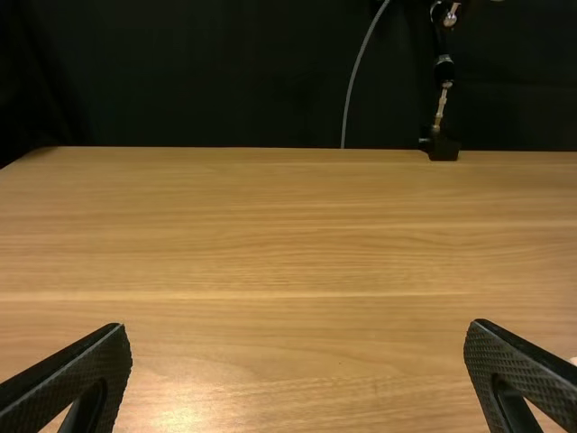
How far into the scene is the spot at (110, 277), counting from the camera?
Approximately 32 cm

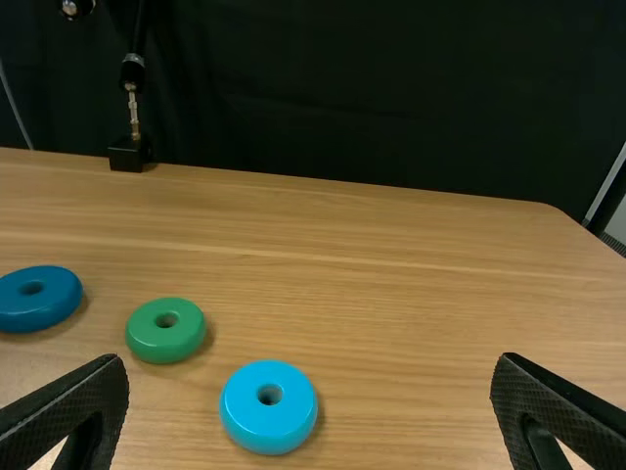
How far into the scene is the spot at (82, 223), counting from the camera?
Approximately 43 cm

